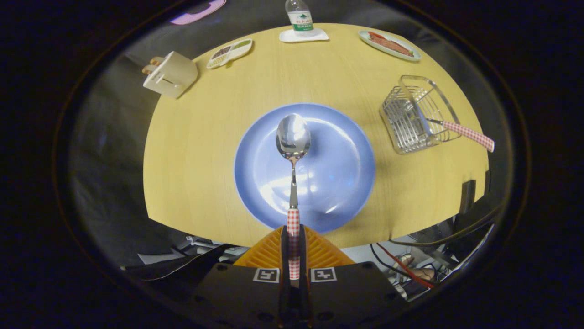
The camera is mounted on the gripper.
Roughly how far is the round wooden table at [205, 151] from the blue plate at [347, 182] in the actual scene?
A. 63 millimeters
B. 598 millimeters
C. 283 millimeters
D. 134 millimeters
C. 283 millimeters
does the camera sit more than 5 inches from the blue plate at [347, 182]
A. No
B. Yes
B. Yes
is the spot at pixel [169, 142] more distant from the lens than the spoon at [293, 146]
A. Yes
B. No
A. Yes
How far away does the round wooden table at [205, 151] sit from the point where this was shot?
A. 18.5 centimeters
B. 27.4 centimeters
B. 27.4 centimeters
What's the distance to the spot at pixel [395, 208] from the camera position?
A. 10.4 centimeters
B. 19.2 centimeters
B. 19.2 centimeters
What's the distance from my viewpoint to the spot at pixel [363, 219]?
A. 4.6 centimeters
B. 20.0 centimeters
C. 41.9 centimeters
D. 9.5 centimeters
B. 20.0 centimeters
